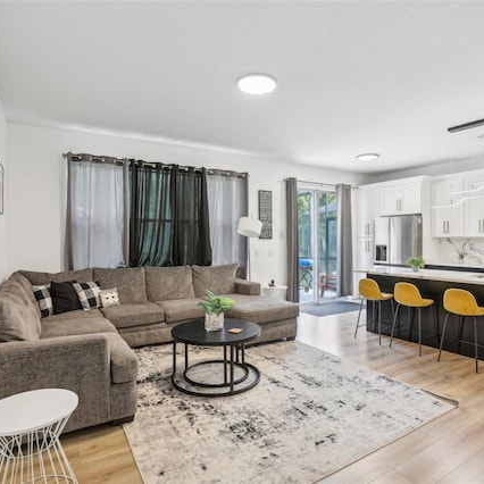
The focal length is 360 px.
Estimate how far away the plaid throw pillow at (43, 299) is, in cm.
384.6
